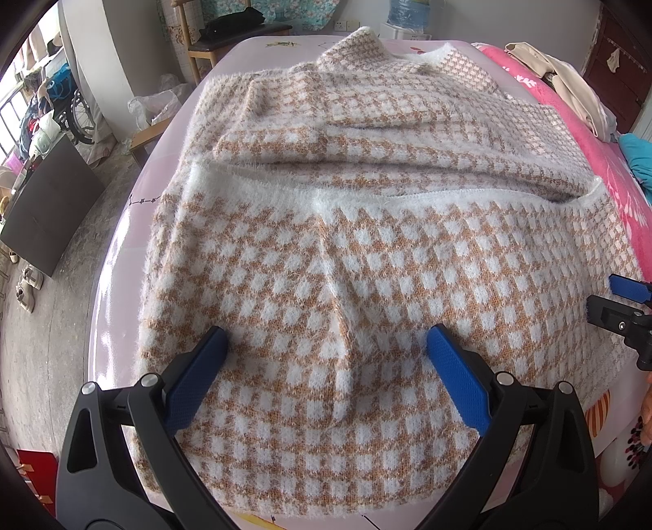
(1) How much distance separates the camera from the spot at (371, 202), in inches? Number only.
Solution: 5.1
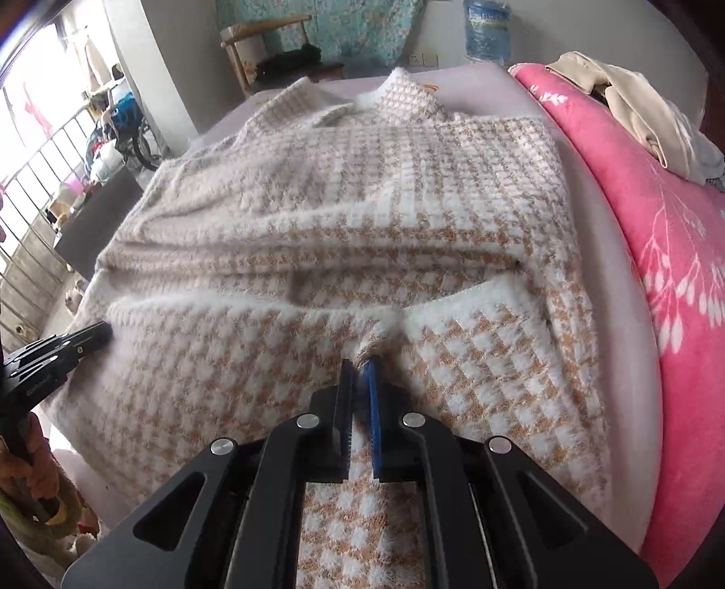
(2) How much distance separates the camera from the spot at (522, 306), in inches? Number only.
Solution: 4.7
